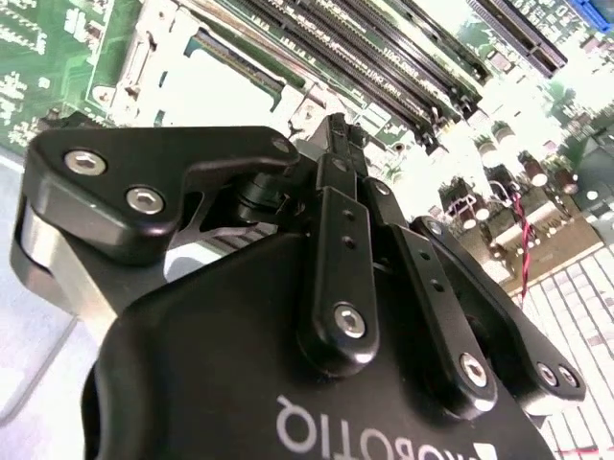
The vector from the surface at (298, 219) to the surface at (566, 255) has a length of 134 millimetres.
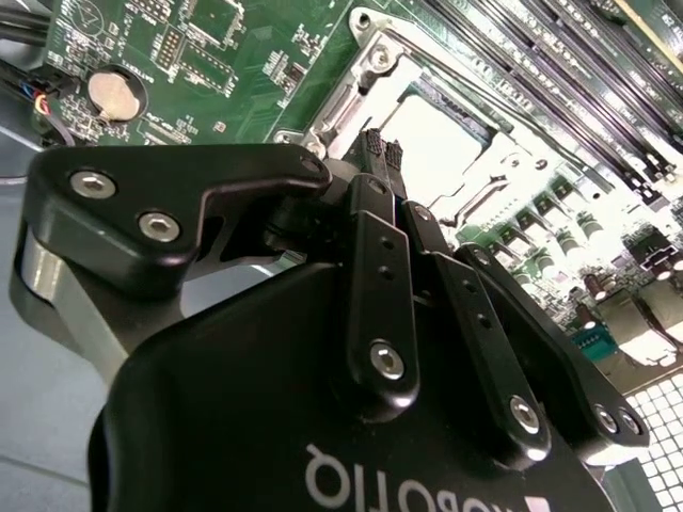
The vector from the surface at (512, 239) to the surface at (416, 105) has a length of 80 millimetres.
